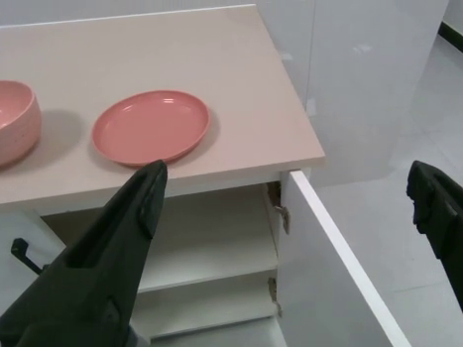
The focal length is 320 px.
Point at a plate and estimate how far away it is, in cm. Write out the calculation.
Position in the image: (150, 125)
Endpoints: (93, 137), (210, 119)
Size in pixels = √((210 - 93)² + (137 - 119)²) = 118 px
Physical size ≈ 16.8 cm
Depth = focal length × physical size / size in pixels = 320 × 16.8 / 118 = 45.6 cm
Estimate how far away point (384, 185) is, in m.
1.374
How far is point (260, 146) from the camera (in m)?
0.459
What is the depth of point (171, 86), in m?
0.573
